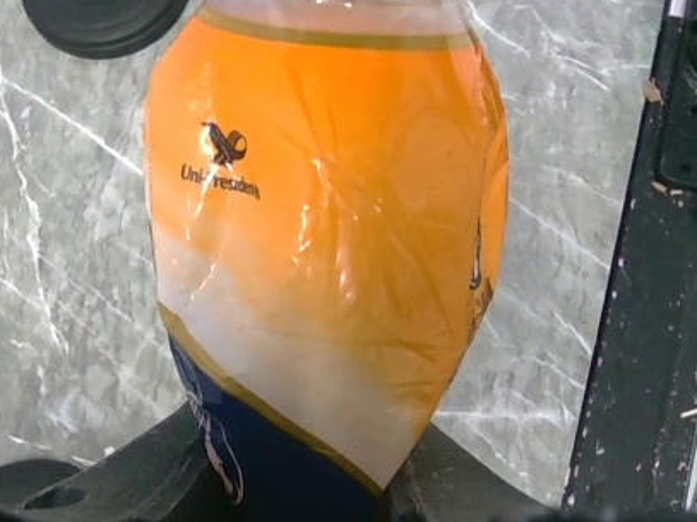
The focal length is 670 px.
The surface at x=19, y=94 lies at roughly forty-five centimetres from the camera.
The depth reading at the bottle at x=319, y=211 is eight centimetres.
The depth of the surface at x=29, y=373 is thirty-nine centimetres.
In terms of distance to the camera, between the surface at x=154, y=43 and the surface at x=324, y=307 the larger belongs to the surface at x=154, y=43.
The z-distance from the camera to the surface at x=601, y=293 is forty centimetres.
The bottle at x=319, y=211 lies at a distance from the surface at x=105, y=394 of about thirty-five centimetres.
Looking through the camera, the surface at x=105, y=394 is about thirty-nine centimetres away.
